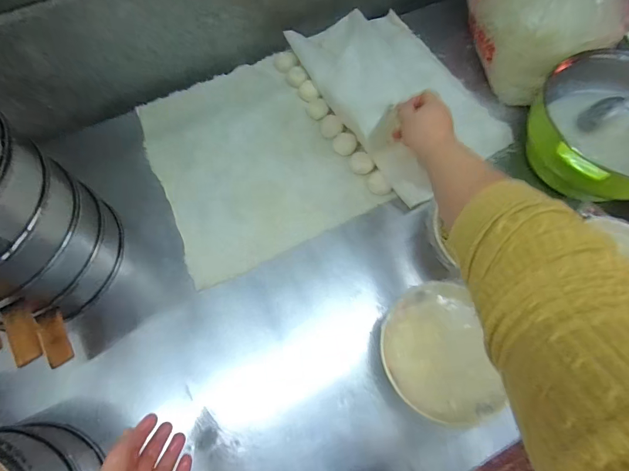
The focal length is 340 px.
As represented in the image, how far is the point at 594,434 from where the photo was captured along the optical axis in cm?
14.7

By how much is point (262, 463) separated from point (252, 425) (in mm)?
47

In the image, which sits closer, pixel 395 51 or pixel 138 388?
pixel 138 388

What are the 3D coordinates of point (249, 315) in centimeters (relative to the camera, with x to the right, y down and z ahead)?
(-10.1, 12.4, 52.8)

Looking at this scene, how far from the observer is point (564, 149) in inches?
19.77

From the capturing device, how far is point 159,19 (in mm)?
611

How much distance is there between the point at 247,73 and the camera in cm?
70.5

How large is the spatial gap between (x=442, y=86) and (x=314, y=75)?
252 millimetres

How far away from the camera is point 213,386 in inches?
19.37

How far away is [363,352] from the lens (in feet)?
1.662

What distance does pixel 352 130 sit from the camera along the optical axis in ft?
2.080

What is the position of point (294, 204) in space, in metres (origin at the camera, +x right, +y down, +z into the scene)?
(-0.036, -0.055, 0.600)

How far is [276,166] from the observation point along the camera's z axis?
0.630 metres

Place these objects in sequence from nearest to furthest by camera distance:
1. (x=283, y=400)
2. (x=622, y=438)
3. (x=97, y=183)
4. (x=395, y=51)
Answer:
(x=622, y=438), (x=283, y=400), (x=395, y=51), (x=97, y=183)

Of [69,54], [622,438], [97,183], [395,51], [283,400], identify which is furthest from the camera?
[97,183]

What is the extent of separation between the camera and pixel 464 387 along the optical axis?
0.433m

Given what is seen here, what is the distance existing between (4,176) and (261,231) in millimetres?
330

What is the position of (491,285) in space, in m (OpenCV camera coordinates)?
(0.146, 0.041, 0.281)

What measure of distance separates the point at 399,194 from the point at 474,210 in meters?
0.284

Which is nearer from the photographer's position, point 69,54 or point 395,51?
point 69,54

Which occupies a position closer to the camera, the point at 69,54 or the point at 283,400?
the point at 283,400

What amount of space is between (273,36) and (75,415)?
771 mm

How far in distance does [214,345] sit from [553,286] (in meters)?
0.444
